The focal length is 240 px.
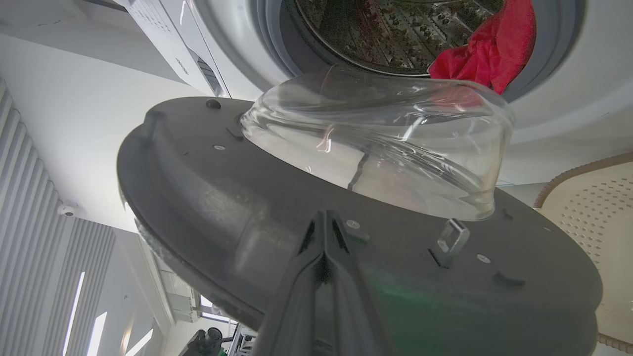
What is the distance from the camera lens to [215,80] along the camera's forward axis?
0.386 m

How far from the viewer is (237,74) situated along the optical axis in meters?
0.347

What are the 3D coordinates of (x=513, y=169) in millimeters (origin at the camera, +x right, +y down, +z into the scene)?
(347, -49, 421)

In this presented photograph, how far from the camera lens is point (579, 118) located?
262 mm

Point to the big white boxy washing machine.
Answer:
[544,123]

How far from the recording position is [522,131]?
32.0 cm

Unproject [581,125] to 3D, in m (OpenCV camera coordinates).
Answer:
(0.311, -0.084, 0.270)

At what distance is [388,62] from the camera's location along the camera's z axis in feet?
1.490

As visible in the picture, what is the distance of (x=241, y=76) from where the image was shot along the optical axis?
35.0 cm

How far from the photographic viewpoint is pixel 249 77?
0.347 m

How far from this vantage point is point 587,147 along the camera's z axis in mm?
297
